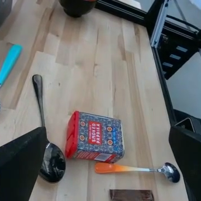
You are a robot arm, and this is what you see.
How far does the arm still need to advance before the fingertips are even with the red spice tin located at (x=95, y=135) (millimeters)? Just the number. 142
